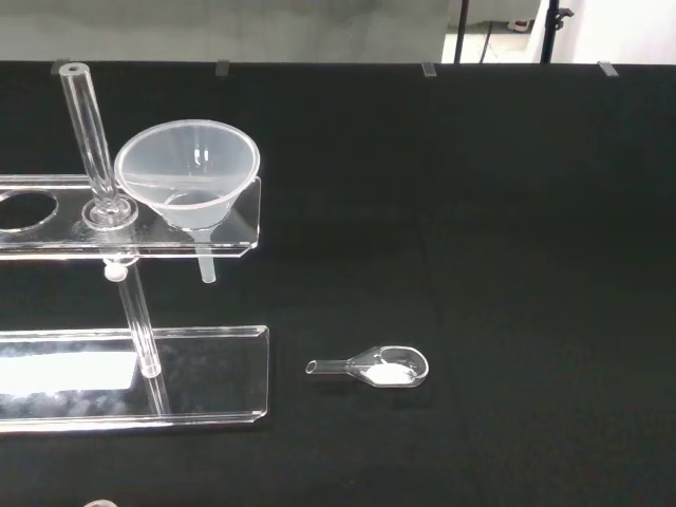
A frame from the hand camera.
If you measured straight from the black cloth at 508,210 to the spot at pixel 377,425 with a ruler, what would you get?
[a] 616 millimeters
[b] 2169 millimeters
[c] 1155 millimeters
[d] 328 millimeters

[d]

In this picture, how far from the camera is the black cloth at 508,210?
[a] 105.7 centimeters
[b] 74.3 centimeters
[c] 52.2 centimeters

[b]

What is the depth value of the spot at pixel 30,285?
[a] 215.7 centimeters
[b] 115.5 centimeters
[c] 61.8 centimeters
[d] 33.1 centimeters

[c]

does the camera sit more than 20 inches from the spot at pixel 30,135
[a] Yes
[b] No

[a]

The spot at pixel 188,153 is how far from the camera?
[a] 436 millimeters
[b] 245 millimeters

[a]

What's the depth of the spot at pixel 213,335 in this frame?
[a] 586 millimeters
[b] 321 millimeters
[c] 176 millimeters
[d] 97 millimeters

[a]

